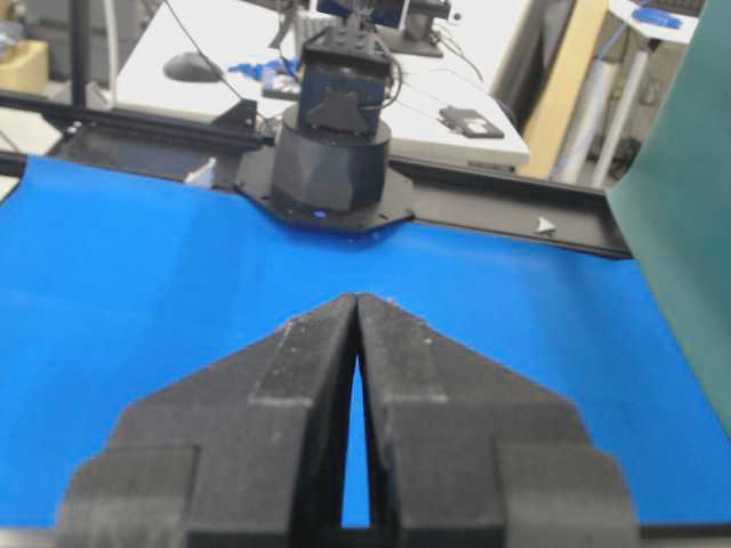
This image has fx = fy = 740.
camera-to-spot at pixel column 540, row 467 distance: 79 mm
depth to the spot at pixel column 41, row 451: 478 mm
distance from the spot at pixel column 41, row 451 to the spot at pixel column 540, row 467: 467 mm
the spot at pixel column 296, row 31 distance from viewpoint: 1428 mm
